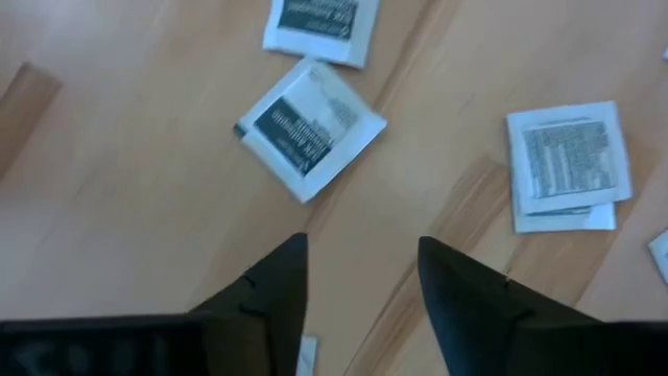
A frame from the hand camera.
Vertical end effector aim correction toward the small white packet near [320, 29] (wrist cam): up
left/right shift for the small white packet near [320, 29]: 0.018 meters left
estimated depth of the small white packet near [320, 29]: 0.169 meters
